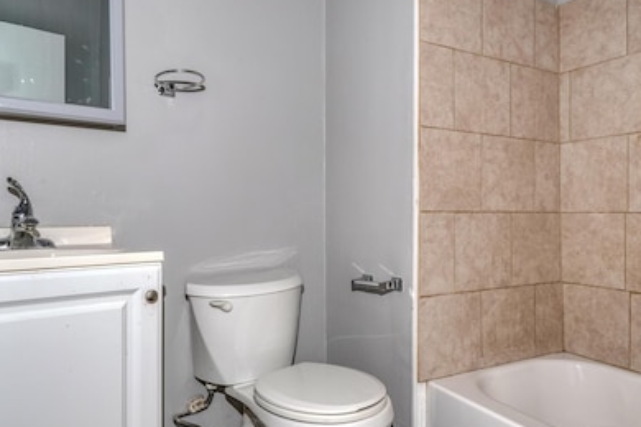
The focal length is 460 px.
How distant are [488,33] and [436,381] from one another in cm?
132

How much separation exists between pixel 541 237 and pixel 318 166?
3.26 feet

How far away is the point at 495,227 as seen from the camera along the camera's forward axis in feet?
5.72

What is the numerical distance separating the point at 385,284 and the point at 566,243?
0.85 metres

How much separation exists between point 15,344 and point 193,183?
0.81 meters

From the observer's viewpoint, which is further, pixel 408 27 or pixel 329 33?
pixel 329 33

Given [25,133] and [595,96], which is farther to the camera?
[595,96]

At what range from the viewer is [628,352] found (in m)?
1.64

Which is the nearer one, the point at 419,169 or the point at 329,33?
the point at 419,169

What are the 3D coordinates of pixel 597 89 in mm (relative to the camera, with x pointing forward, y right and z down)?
(1758, 1109, -494)

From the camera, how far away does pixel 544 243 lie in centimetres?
187

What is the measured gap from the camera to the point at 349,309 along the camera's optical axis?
1.90 metres

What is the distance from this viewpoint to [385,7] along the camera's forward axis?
1.72 m

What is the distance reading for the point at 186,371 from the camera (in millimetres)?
1699

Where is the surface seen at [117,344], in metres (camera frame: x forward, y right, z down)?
(1.16, -0.48, 0.31)

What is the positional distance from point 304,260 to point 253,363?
0.51 metres

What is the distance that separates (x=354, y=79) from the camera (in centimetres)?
188

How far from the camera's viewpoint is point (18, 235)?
1399 millimetres

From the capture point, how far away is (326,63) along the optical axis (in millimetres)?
2040

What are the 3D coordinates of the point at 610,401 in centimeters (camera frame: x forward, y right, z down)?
(160, 108, 70)

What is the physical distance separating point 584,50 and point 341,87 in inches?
39.7
